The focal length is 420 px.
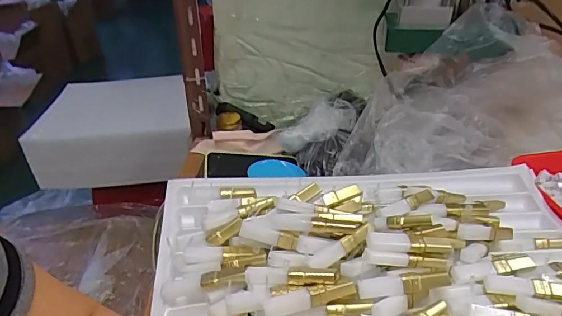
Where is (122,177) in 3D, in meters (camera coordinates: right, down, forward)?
(-0.360, 0.044, 0.953)

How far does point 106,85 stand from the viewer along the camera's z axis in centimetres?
117.0

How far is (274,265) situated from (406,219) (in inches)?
4.99

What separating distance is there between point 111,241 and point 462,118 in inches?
27.55

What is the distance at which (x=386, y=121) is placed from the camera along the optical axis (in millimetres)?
586

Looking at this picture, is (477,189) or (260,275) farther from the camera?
(477,189)

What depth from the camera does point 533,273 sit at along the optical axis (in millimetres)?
367

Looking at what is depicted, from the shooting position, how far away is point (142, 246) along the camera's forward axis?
2.785 feet

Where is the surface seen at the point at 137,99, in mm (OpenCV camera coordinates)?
(-398, -163, 1166)

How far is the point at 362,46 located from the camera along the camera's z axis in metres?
0.779

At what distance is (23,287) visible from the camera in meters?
0.257

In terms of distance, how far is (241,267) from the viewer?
36.2 cm

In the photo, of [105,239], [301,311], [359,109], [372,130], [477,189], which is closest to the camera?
[301,311]

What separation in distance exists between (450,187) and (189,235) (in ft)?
1.013

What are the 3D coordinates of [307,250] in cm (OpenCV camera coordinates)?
(2.3, 8.1, 36.4)

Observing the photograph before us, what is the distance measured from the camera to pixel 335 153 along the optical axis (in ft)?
2.026

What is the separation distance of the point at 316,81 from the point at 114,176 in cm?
51.2

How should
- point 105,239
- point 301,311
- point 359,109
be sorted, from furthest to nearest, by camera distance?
point 105,239 > point 359,109 > point 301,311

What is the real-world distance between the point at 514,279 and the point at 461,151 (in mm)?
271

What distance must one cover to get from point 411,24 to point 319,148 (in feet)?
0.711

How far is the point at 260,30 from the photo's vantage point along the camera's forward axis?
28.81 inches

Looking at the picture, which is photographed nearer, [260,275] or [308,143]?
[260,275]
